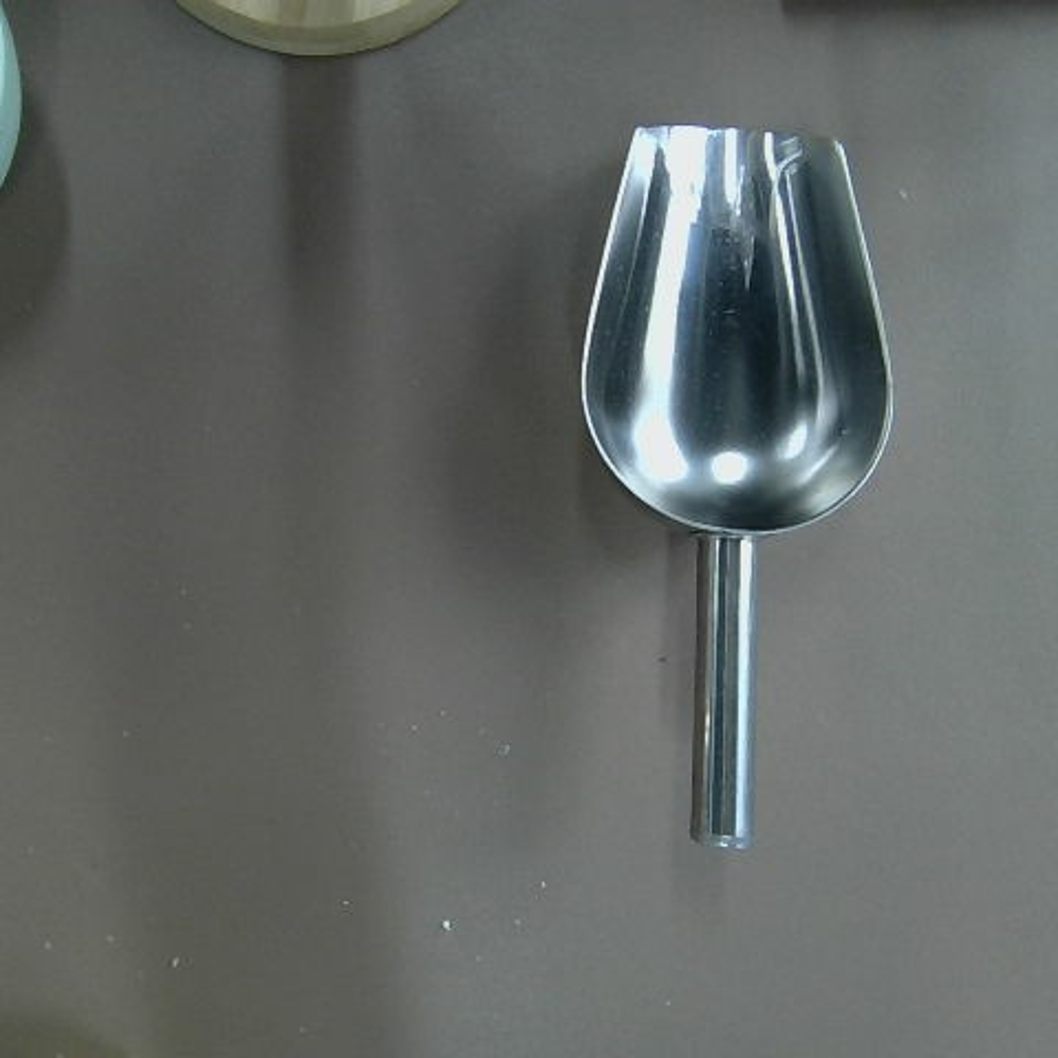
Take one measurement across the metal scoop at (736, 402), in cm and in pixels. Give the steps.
True size ≈ 23.4 cm
Opposite edges: (736, 128), (736, 845)
Apparent size = 845 - 128 = 717 px
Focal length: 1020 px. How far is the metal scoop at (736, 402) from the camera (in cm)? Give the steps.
Depth = focal length · true size / apparent size = 1020 · 23.4 / 717 = 33.3 cm
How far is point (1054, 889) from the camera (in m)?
0.36
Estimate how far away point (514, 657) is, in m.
0.36
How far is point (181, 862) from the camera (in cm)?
36.1
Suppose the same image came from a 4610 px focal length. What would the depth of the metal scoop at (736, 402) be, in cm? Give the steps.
Depth = focal length · true size / apparent size = 4610 · 23.4 / 717 = 150.5 cm
